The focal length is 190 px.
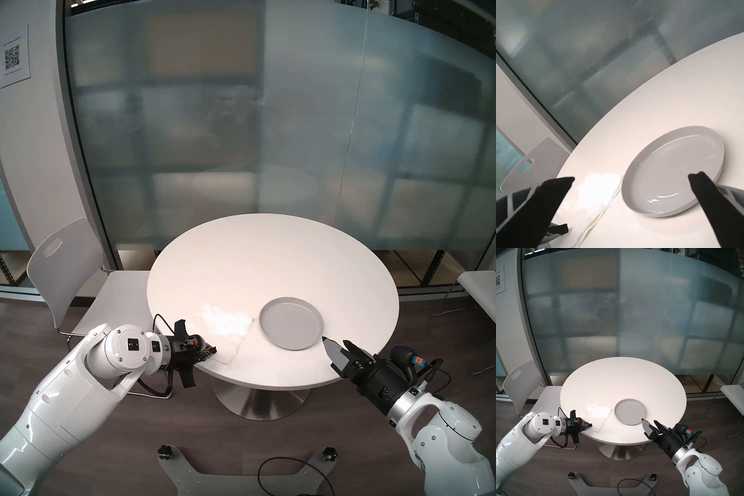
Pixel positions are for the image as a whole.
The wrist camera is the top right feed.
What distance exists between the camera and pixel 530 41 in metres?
1.139

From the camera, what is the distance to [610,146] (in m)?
0.565

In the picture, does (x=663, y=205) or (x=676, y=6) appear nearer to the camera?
(x=663, y=205)

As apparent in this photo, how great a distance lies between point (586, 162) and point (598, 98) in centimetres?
71.9

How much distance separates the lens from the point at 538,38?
3.670 feet

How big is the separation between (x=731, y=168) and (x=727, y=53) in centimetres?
48.8

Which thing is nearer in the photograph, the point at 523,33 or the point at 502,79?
the point at 523,33

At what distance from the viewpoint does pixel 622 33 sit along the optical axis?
0.986 meters

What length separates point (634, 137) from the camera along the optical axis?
516mm

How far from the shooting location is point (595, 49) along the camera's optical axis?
1071 mm

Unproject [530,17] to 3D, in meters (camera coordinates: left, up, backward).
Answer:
(0.526, 0.623, -1.060)

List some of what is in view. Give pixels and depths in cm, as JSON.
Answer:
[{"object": "plate", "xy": [673, 170], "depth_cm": 30.7}]

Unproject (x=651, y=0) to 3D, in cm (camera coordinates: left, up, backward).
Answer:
(-14.8, 58.9, -85.8)

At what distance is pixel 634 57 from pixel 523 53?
725 mm

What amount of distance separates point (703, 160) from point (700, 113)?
5.93 inches

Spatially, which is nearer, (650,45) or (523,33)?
(650,45)

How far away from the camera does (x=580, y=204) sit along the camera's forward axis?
40.6cm

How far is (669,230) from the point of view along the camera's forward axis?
0.736ft
